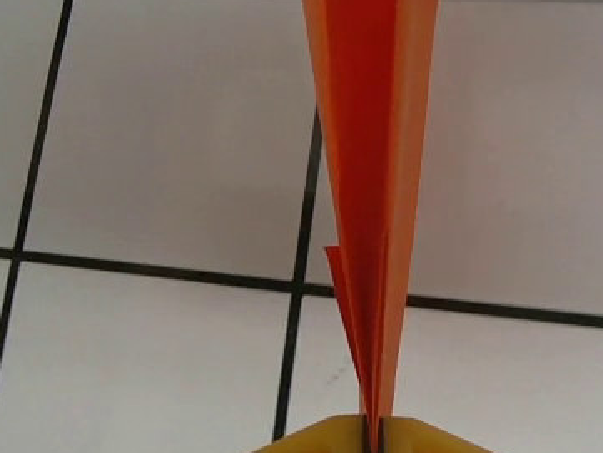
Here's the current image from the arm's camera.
**Question:** Could you estimate how far pixel (508, 254) is from the camera? No need to be exact. Spell it out.
**Answer:** nineteen centimetres

**Question:** Can you measure pixel (515, 358) to pixel (286, 326)? No need to be exact. Spell it out.
**Answer:** seven centimetres

**Question:** From where this photo was taken, how far away is pixel (356, 381)? No need to be exact. Spell it out.
**Answer:** twenty centimetres

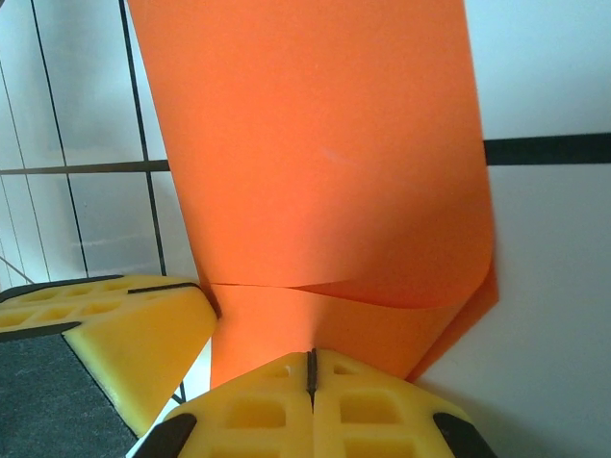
**Question:** Could you estimate how far pixel (395, 336) is from the camera? No need to be exact. Spell it out.
**Answer:** eight centimetres

**Question:** Can you measure pixel (355, 136) to pixel (41, 192)? No need to be exact. Spell it out.
**Answer:** twenty-six centimetres

**Question:** From where this photo was taken, how far away is pixel (41, 192)? No need to be exact. Spell it out.
**Answer:** twenty-five centimetres

